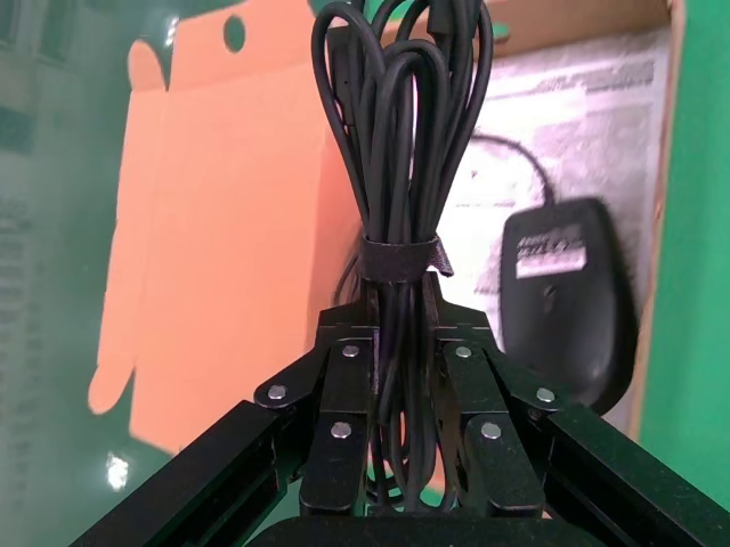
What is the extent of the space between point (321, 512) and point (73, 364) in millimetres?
604

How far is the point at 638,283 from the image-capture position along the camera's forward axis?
0.229m

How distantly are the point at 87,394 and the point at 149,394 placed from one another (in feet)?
0.571

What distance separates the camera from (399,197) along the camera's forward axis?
5.37 inches

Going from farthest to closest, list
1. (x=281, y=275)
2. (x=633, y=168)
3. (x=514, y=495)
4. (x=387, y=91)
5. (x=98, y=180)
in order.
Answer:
(x=98, y=180) > (x=281, y=275) > (x=633, y=168) > (x=387, y=91) > (x=514, y=495)

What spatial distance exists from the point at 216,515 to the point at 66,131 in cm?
64.9

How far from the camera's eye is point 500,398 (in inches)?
4.08

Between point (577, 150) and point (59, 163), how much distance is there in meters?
0.609

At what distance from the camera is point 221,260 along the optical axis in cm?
38.2

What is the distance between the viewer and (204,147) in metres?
0.403

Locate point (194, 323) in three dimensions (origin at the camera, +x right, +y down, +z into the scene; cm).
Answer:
(-13.7, 4.0, 40.0)

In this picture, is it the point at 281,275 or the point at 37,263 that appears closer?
the point at 281,275

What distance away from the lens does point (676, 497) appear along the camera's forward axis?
0.263ft

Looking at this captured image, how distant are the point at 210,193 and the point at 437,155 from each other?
29.8 centimetres

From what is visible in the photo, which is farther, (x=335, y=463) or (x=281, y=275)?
(x=281, y=275)

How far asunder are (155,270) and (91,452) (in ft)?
0.838

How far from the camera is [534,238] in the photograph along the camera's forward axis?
25.0cm

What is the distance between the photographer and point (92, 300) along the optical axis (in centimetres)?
54.9

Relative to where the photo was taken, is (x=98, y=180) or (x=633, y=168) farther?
(x=98, y=180)

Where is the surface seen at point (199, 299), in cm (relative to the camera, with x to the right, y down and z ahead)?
(-13.3, 2.1, 39.8)

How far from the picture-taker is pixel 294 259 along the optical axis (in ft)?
1.098

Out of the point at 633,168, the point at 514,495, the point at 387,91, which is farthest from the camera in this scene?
the point at 633,168

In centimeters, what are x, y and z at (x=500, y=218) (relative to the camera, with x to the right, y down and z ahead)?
(7.4, -3.0, 27.2)
